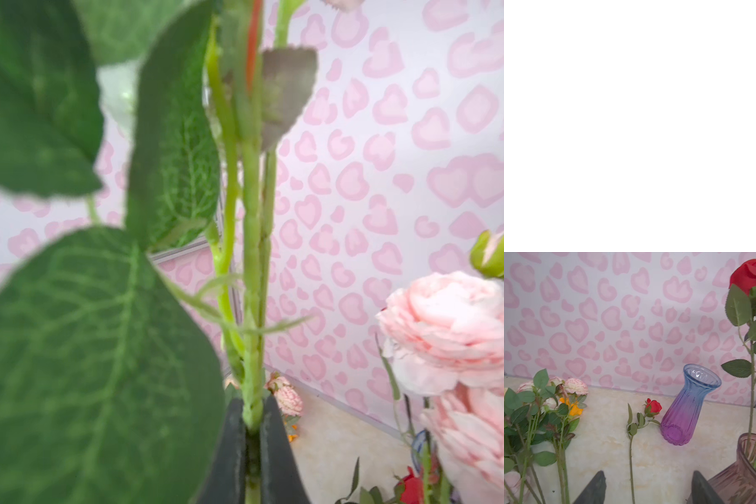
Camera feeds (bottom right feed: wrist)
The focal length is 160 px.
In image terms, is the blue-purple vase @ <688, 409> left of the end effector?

Nope.

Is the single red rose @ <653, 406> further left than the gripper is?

Nope.

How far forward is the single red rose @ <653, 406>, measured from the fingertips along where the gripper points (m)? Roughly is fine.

The single red rose @ <653, 406> is 0.39 metres ahead.

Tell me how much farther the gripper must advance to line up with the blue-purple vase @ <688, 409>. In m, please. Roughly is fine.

0.29 metres from the fingertips.

